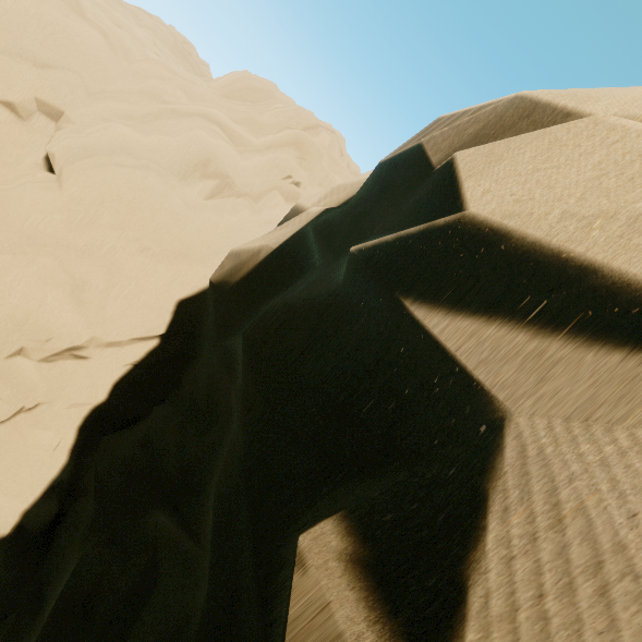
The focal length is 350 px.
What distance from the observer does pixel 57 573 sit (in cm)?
639

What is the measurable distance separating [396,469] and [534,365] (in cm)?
64

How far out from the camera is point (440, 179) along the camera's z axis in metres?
1.76

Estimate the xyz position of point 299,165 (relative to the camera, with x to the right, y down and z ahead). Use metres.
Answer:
(-0.72, -5.03, 11.10)

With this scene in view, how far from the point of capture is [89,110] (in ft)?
30.7

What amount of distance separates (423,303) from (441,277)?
13 centimetres

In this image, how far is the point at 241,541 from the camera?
2240mm

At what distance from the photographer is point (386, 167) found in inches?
120

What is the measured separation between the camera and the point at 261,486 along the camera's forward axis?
6.77ft

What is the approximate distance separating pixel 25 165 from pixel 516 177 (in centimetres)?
1232

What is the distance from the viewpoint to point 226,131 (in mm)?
10485

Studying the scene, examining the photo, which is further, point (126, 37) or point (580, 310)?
point (126, 37)

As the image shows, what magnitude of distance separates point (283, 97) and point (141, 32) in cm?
557

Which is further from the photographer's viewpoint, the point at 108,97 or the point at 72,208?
the point at 108,97

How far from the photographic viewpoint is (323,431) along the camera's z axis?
6.13 ft

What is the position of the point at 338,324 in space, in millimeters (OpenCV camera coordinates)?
(98, 15, 2032)

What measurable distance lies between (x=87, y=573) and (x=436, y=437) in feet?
15.2

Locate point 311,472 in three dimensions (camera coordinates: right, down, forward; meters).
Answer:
(-0.06, 0.81, 1.88)

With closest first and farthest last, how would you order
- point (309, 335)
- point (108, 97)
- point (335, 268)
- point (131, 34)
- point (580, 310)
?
point (580, 310)
point (309, 335)
point (335, 268)
point (108, 97)
point (131, 34)

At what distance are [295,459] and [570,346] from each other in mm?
1501

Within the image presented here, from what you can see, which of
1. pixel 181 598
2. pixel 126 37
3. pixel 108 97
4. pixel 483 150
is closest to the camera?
pixel 483 150

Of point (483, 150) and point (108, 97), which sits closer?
point (483, 150)

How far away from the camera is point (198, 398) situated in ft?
22.5
